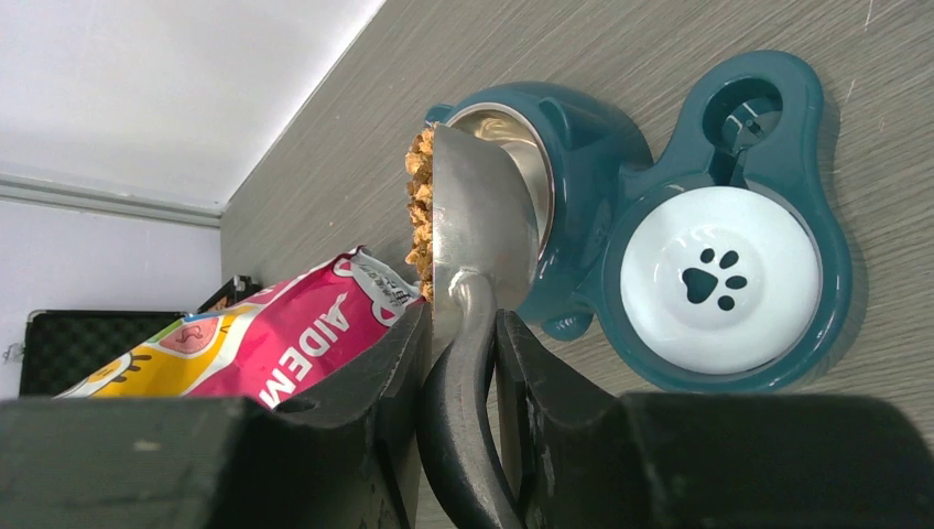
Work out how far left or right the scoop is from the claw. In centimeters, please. Right by 0.8 centimetres.
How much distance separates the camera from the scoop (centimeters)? Around 16.6 centimetres.
